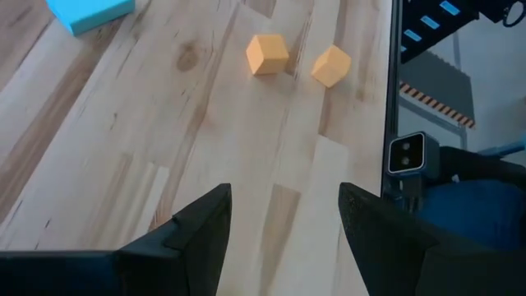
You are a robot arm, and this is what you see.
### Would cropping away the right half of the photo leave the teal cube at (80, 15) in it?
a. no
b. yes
b. yes

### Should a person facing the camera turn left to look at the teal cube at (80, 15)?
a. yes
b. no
b. no

